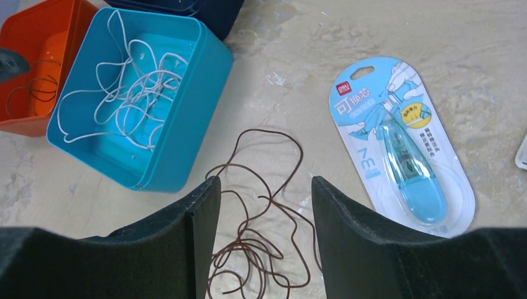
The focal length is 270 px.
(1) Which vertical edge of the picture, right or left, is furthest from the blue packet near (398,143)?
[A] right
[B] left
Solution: [B] left
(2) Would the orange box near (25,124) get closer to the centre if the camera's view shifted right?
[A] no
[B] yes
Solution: [A] no
